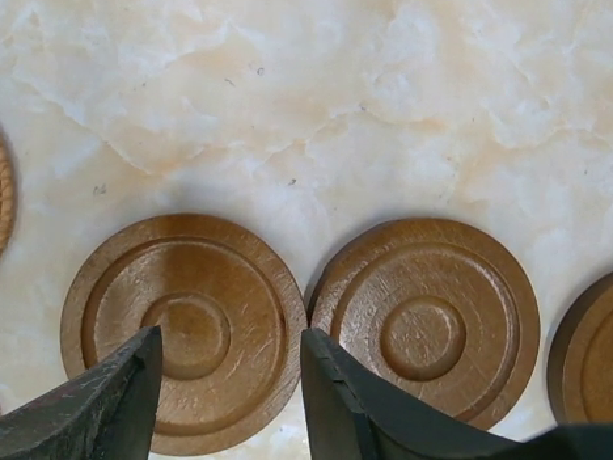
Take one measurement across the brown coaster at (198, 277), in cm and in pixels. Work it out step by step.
Physical size ≈ 11.1 cm
Opposite edges: (99, 248), (280, 410)
Apparent size = sqrt((280 - 99)^2 + (410 - 248)^2) = 243 px
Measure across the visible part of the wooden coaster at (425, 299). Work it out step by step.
Physical size ≈ 10.7 cm
Opposite edges: (339, 251), (534, 363)
Apparent size = sqrt((534 - 339)^2 + (363 - 251)^2) = 225 px
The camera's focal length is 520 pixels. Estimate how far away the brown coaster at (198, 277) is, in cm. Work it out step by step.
Depth = focal length * physical size / apparent size = 520 * 11.1 / 243 = 23.8 cm
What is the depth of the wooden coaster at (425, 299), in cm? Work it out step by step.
Depth = focal length * physical size / apparent size = 520 * 10.7 / 225 = 24.7 cm
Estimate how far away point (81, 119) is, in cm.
22.7
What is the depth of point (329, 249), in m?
0.239
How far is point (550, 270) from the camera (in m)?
0.247
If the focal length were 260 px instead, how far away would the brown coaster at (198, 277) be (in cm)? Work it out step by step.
Depth = focal length * physical size / apparent size = 260 * 11.1 / 243 = 11.9 cm
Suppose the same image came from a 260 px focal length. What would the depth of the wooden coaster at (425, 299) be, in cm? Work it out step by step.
Depth = focal length * physical size / apparent size = 260 * 10.7 / 225 = 12.4 cm
